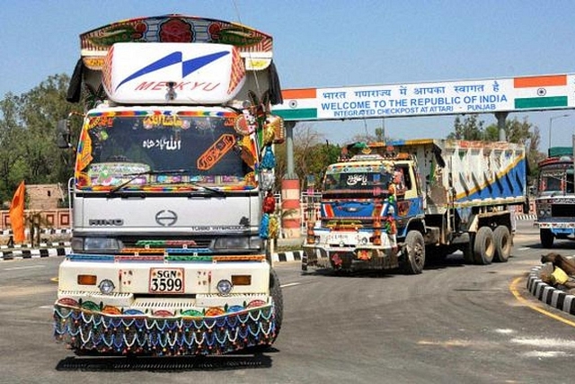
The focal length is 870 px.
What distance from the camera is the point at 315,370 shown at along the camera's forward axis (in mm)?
8336

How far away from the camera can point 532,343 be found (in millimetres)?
10023

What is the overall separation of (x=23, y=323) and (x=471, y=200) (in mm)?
13051

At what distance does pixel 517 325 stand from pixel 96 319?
5.96 metres

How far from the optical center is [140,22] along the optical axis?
32.1 ft

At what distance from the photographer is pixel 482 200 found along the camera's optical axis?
2244cm

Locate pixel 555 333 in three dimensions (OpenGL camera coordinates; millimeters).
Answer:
(3338, -1756, -10812)

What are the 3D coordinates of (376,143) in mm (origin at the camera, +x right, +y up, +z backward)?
(2118, 1149, -20578)

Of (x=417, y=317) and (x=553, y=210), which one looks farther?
(x=553, y=210)

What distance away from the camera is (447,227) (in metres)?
20.6

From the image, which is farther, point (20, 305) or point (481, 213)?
point (481, 213)

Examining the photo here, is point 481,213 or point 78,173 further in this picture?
point 481,213

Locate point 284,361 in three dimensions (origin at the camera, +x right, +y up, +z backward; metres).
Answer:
(-0.03, -1.72, -8.83)

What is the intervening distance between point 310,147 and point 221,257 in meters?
54.6

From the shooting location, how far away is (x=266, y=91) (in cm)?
1032

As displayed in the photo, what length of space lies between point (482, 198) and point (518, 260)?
2.69 m

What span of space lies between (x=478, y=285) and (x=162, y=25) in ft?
32.0

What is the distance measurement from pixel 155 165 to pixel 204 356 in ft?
6.88

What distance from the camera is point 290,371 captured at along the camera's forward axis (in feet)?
27.0

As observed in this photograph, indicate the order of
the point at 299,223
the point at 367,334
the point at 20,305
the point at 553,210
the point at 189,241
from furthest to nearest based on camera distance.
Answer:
the point at 299,223, the point at 553,210, the point at 20,305, the point at 367,334, the point at 189,241

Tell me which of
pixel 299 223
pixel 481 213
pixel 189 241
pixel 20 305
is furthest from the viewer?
pixel 299 223

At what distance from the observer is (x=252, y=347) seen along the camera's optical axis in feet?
31.0

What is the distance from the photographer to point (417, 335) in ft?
34.7
